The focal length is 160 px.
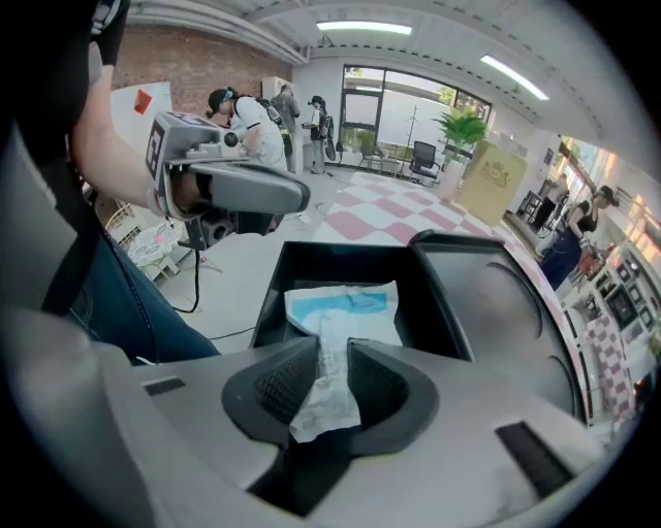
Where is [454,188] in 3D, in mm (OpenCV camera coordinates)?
(379, -218, 376)

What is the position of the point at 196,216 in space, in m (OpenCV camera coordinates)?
(-0.143, -0.047, 0.134)

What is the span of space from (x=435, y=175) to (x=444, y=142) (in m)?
1.142

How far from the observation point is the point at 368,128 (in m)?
3.174

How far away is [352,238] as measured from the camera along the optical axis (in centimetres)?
24.1

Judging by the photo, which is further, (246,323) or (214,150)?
(246,323)

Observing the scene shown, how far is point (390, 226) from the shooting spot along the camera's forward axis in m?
0.275

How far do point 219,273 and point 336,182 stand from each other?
8.890 ft

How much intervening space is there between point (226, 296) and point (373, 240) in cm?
129.2

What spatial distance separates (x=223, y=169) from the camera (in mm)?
100

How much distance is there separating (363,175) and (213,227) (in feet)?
1.647

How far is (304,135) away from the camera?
8.984 ft

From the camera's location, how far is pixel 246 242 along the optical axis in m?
1.562

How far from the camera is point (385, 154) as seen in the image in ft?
11.173

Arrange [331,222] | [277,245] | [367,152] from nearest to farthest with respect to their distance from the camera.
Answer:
1. [331,222]
2. [277,245]
3. [367,152]

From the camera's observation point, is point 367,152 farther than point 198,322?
Yes

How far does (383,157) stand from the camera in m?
3.371
